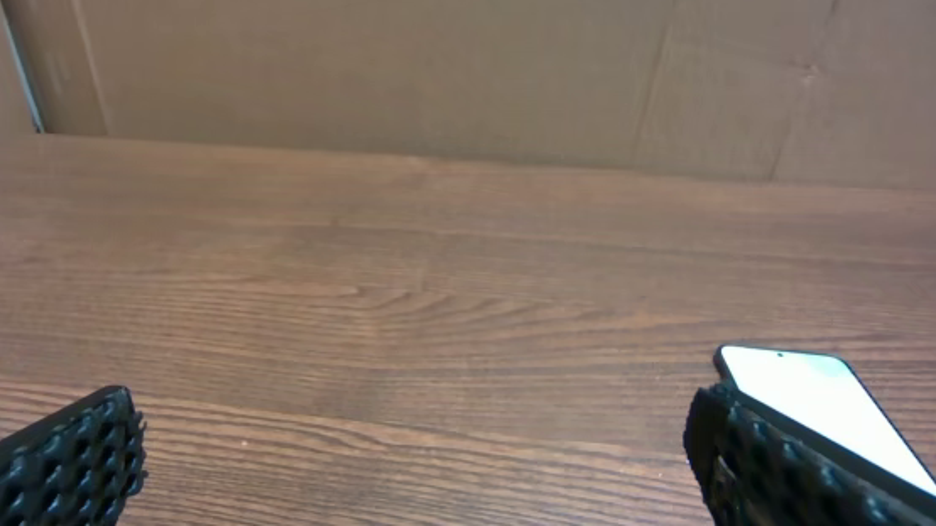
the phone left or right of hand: right
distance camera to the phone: 0.320 metres
